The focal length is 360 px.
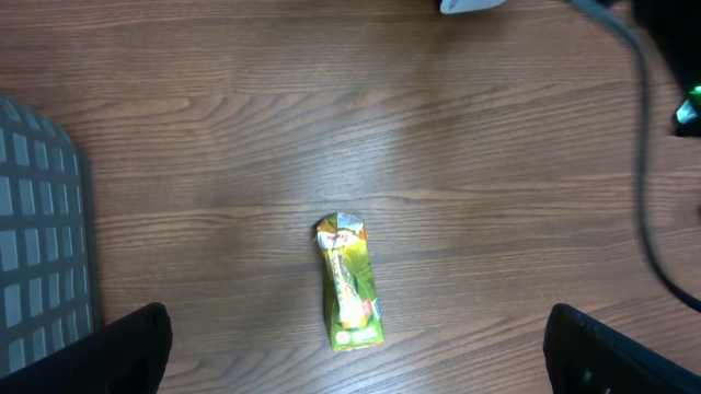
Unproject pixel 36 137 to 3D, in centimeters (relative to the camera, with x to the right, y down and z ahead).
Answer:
(-24.3, -4.7, 27.1)

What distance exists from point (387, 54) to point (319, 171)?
16.1cm

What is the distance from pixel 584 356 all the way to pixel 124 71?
45.6 cm

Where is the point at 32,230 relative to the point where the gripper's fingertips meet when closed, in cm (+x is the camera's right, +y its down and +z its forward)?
(-23.0, -1.0, 15.9)

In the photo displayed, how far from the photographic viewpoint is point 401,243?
0.414 meters

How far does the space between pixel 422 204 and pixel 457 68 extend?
171 mm

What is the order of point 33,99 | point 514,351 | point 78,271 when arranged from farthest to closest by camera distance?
point 514,351 > point 33,99 > point 78,271

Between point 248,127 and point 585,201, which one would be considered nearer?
point 248,127

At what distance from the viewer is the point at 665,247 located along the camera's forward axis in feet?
1.518

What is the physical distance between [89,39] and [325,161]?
28.2 cm

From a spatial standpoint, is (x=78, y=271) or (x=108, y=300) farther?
(x=108, y=300)

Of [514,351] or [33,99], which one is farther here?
[514,351]

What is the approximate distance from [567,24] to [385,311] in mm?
431

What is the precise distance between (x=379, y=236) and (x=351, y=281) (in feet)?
0.245

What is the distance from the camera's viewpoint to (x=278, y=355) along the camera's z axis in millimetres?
392

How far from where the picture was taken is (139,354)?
0.082m

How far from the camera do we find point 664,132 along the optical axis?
18.43 inches

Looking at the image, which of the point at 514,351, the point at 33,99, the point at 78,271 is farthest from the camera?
the point at 514,351

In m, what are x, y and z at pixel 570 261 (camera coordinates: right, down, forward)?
(0.273, 0.079, 0.443)

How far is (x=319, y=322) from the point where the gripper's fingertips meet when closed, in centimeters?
32.3

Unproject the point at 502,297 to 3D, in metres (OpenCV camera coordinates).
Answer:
(0.182, 0.120, 0.430)

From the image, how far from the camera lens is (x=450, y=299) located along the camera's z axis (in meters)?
0.421

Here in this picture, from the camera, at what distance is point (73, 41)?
373 millimetres

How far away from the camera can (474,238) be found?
1.401ft

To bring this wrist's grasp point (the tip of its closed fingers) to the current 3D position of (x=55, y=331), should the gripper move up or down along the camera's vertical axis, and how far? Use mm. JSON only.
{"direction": "down", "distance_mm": 70}

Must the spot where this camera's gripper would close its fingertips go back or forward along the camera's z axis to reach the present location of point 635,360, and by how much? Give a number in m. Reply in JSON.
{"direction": "back", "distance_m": 0.033}

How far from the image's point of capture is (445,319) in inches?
16.50
